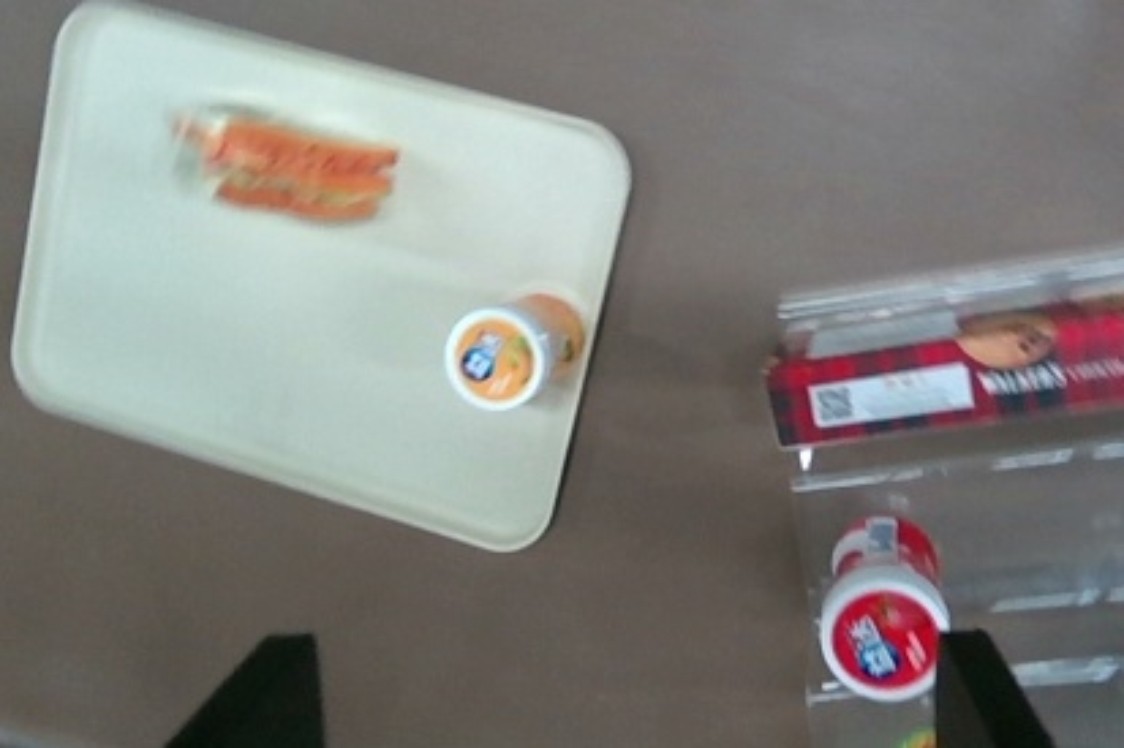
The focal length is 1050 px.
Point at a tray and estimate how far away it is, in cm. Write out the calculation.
Position in the image: (265, 346)
Endpoints: (253, 473), (359, 63)
Size in pixels = √((359 − 253)² + (473 − 63)²) = 423 px
Actual size ≈ 27.2 cm
Distance = focal length × actual size ÷ size in pixels = 1050 × 27.2 ÷ 423 = 67.5 cm
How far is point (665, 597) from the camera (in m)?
0.635
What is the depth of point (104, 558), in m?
0.701
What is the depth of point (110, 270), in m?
0.675
